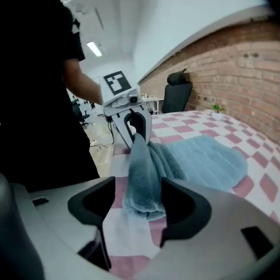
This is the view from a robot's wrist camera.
- the towel located at (203, 159) distance to camera: 16.9 centimetres
- pixel (116, 201) z distance from camera: 12.3 centimetres
- lens-to-pixel (97, 159) distance: 129.6 centimetres
- est. distance pixel (116, 201) to the towel located at (203, 159): 20.7 centimetres
- camera-nearest of pixel (173, 120) and pixel (94, 158): pixel (173, 120)
- pixel (175, 71) depth estimate: 92.2 centimetres
